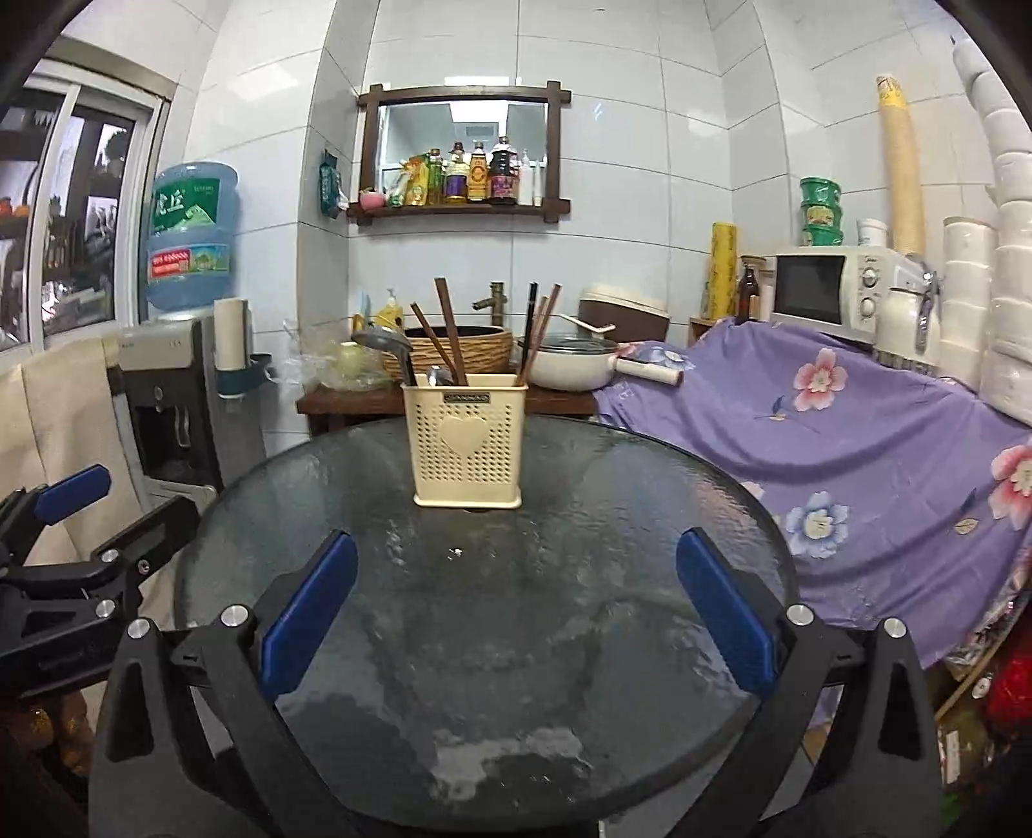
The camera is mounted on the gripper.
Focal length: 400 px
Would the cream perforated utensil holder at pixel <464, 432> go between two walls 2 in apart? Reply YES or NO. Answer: NO
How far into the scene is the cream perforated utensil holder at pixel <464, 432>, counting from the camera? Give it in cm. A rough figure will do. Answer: 46 cm
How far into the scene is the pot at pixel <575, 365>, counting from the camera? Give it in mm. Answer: 989 mm
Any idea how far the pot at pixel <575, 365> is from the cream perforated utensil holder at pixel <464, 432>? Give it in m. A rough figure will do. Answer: 0.59 m
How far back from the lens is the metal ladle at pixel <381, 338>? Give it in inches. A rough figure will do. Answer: 16 in
